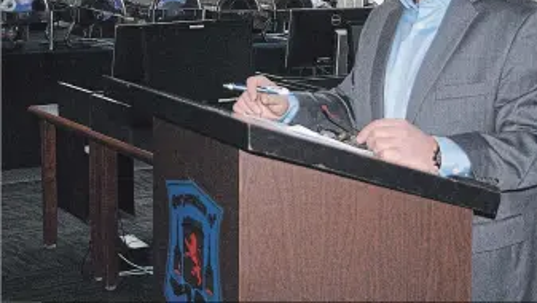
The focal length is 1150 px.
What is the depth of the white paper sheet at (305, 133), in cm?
143.0
